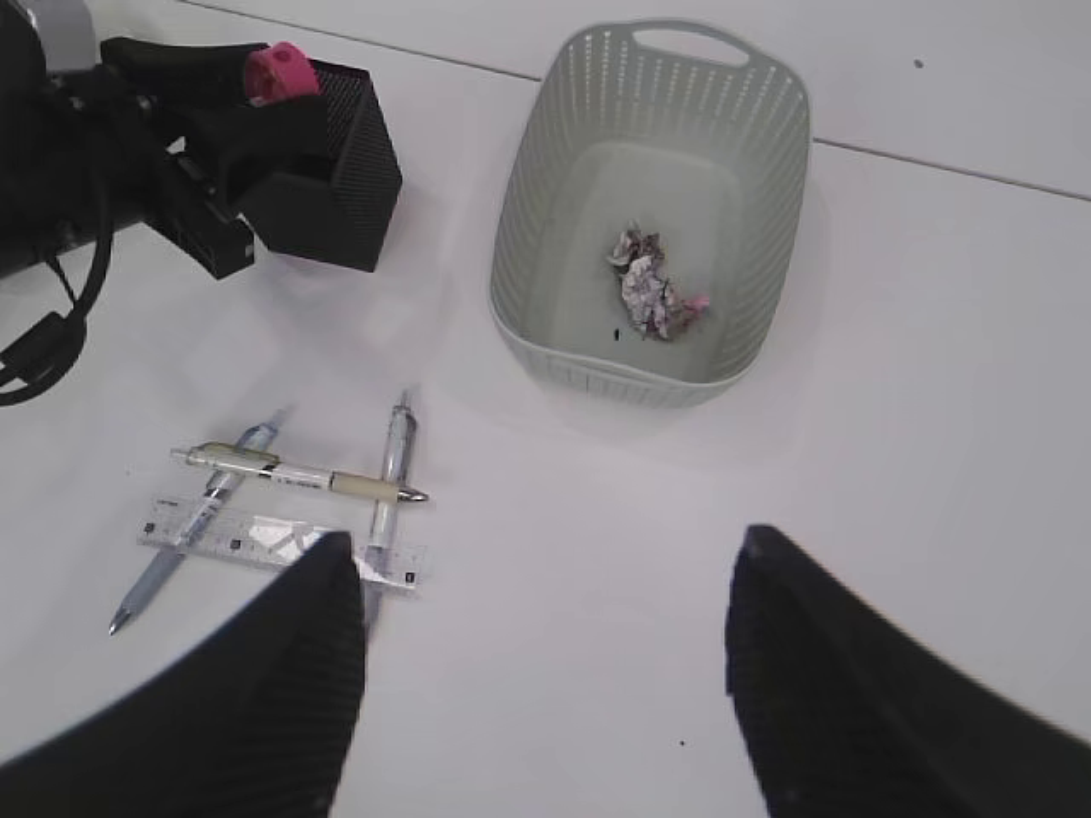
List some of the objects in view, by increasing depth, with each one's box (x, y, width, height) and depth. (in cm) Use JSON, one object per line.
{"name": "black mesh pen holder", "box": [242, 60, 160, 211], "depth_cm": 45.4}
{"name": "pen", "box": [172, 443, 258, 60], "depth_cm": 48.1}
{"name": "clear plastic ruler", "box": [138, 498, 286, 93], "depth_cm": 48.3}
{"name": "pen", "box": [109, 409, 177, 227], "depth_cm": 48.6}
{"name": "pen", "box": [363, 390, 55, 244], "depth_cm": 49.6}
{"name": "gray plastic bin", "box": [491, 20, 319, 386], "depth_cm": 55.7}

